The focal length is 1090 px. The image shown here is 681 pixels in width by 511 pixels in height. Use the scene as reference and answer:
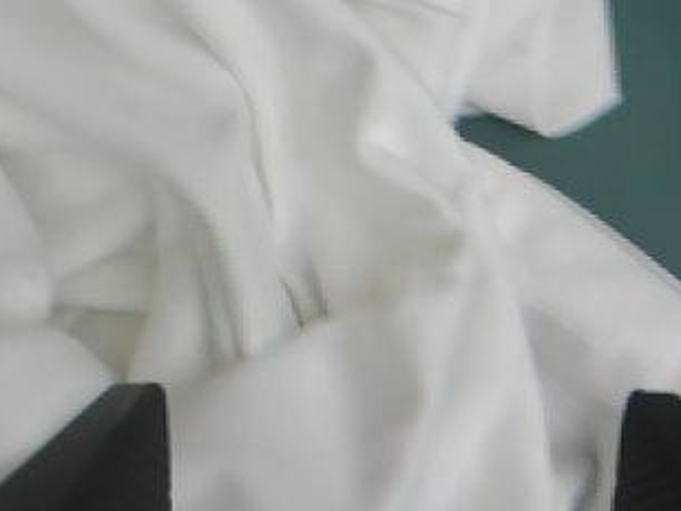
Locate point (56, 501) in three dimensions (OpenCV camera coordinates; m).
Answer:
(-0.024, 0.020, 0.094)

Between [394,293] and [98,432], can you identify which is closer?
[98,432]

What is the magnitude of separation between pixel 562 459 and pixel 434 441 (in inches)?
1.13

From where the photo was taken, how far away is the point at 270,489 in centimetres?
24.6

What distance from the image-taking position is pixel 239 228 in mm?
240

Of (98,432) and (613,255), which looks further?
(613,255)

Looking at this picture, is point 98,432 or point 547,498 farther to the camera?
point 547,498

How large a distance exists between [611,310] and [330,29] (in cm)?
8.7

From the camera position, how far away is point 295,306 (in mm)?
244

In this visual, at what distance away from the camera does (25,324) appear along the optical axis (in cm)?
24.8

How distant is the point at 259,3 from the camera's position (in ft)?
0.775

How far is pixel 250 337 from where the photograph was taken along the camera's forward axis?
0.791 feet

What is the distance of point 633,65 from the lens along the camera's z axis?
23.8cm

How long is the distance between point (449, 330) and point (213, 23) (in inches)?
3.35

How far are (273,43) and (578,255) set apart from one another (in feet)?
0.269

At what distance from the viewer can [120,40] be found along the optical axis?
23.8cm

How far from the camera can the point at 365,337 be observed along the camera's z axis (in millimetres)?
242

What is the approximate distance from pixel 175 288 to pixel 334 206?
39 millimetres

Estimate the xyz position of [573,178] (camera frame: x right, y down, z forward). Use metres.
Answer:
(0.052, -0.017, 0.241)

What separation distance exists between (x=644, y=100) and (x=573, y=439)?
7.7 centimetres

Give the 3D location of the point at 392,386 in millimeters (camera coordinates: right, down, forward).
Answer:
(12, 29, 243)
